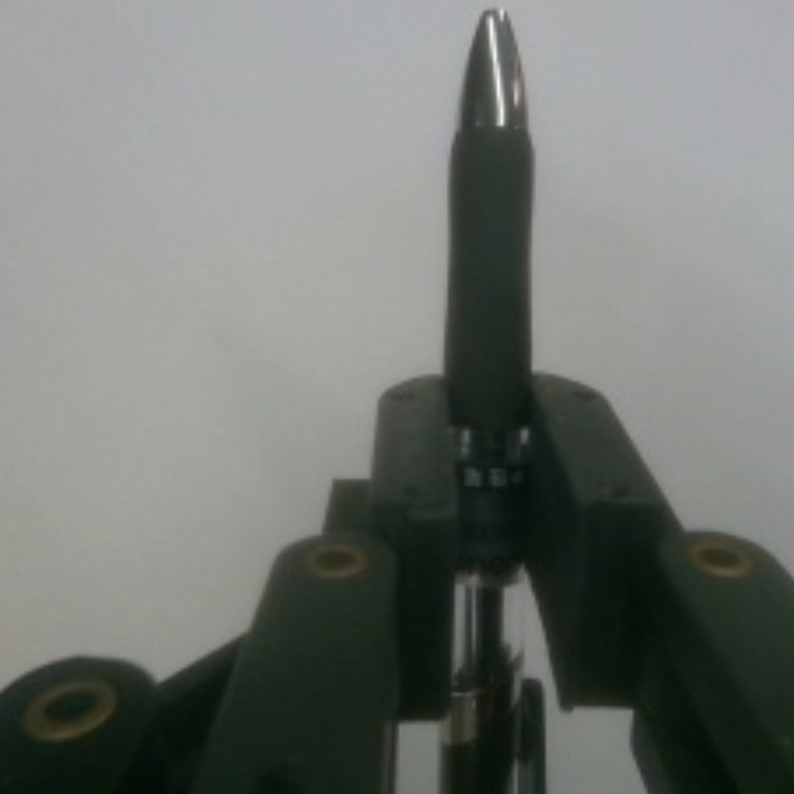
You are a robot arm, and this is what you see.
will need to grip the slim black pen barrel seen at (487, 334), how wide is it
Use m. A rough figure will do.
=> 0.01 m.
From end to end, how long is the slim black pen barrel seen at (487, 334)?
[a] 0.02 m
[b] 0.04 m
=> [b] 0.04 m
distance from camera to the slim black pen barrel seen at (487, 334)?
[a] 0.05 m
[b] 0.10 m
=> [b] 0.10 m
